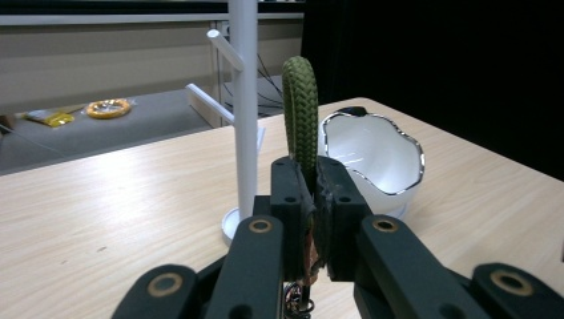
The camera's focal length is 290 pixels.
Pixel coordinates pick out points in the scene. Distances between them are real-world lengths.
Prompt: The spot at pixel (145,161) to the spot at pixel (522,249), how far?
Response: Around 20.0 inches, point to point.

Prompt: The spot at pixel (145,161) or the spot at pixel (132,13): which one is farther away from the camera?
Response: The spot at pixel (132,13), it's more distant.

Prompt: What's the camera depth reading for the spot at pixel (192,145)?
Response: 19.3 inches from the camera.

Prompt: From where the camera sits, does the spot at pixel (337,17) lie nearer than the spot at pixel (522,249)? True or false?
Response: False

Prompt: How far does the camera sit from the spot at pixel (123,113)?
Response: 81.3 inches, roughly.

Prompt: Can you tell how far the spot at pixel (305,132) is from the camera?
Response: Estimated at 3.8 inches.

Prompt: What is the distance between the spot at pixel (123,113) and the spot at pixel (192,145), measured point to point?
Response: roughly 74.3 inches

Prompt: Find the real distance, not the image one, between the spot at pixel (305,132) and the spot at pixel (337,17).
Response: Best guess: 55.5 inches.

